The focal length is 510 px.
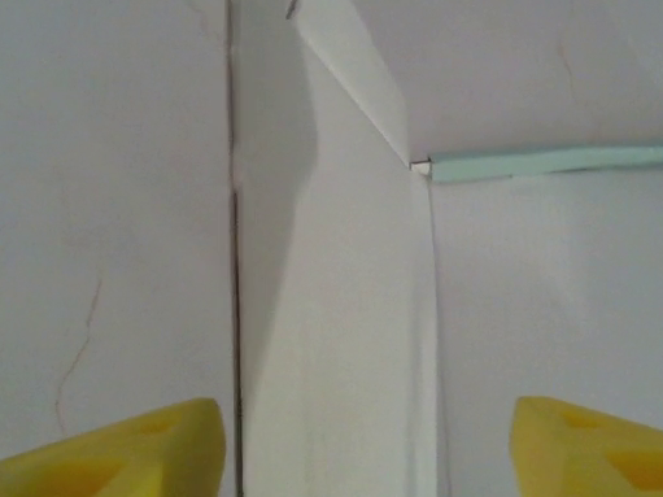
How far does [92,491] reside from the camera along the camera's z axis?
0.076 meters

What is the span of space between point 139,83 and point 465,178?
189mm

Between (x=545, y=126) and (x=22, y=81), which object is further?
(x=22, y=81)

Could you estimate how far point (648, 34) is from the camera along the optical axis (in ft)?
0.789

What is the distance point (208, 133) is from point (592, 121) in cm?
19.9

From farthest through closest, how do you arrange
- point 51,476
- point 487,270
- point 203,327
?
point 203,327 > point 487,270 > point 51,476

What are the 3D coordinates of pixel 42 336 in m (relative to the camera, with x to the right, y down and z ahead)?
(-0.157, 0.048, 0.285)

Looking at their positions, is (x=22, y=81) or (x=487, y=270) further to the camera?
(x=22, y=81)

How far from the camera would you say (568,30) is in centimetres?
24.8

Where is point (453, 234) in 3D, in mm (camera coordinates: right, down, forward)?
(60, -7, 249)

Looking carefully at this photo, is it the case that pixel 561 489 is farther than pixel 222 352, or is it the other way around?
pixel 222 352

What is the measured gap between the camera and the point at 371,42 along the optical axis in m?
0.267

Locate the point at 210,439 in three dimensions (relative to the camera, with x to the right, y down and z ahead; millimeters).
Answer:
(-21, 33, 91)

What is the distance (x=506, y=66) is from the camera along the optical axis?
0.252 m

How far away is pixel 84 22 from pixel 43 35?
0.089 ft

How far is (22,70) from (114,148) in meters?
0.080

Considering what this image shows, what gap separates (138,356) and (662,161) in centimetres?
28.0

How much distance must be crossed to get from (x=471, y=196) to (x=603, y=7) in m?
0.118

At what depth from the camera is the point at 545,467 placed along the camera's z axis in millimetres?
78

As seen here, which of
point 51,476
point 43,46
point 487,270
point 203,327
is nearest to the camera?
point 51,476

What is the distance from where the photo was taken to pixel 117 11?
0.298 meters

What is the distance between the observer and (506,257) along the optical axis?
0.243 meters

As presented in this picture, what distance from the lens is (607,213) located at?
236 mm
